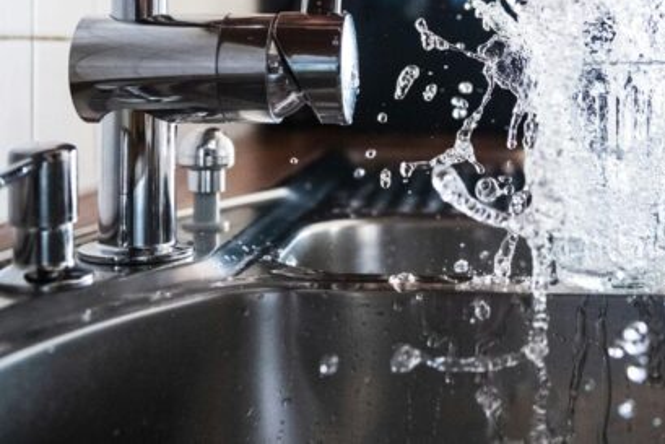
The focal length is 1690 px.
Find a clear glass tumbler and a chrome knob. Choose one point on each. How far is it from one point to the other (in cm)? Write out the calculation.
Clear glass tumbler: at (615, 174), depth ≈ 81.4 cm
Chrome knob: at (322, 25), depth ≈ 76.3 cm
Offset across the image ≈ 15.6 cm
Depth offset = 81.4 - 76.3 = 5.1 cm
Straight-line distance = √(offset across the image² + depth offset²) = √(15.6² + 5.1²) = 16.4 cm
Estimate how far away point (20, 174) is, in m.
0.711
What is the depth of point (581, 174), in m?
0.819
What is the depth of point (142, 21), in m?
0.774
